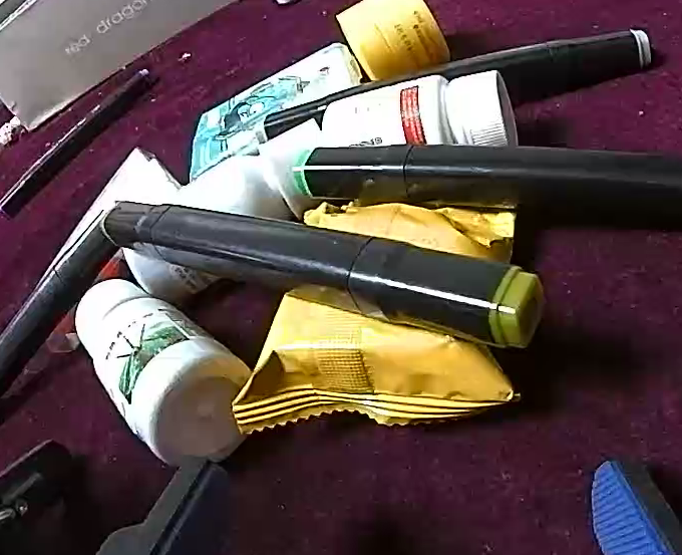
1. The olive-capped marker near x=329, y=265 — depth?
Somewhere near 12.8 centimeters.
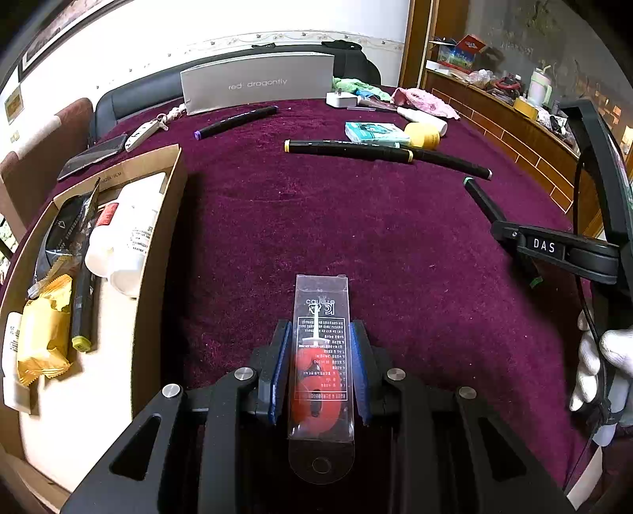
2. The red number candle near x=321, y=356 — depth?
Somewhere near 10.0 centimeters.
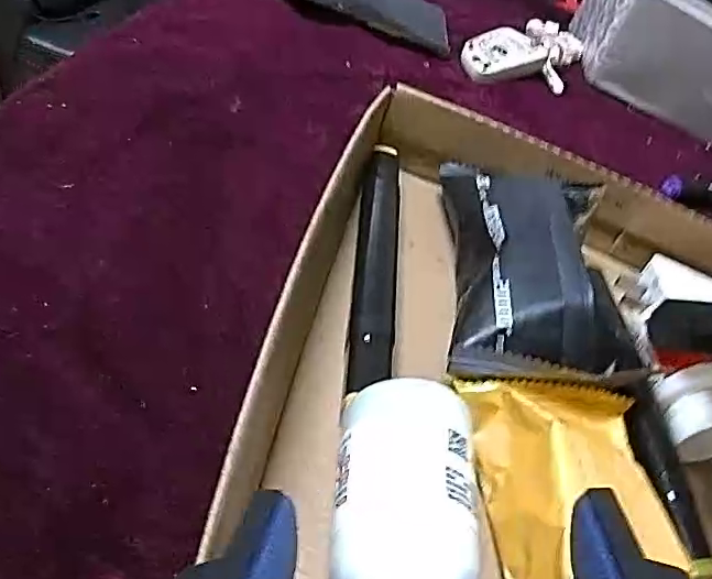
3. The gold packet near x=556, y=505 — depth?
Somewhere near 14.9 centimeters.
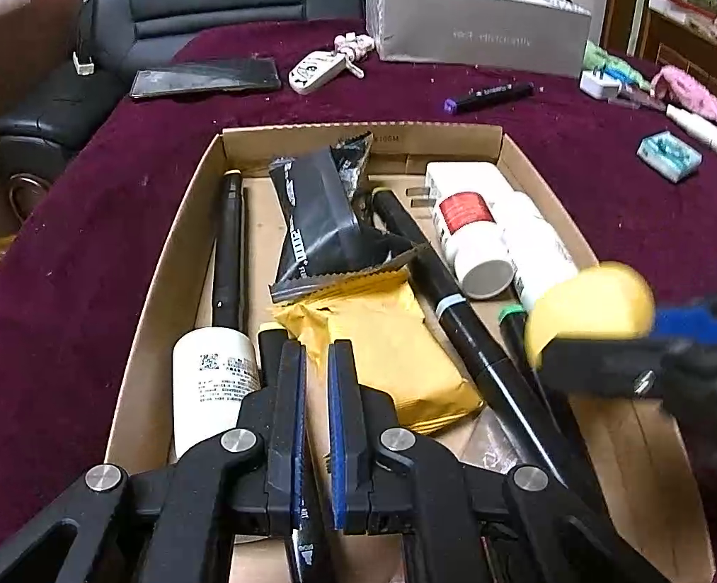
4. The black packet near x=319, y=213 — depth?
Somewhere near 19.5 centimeters.
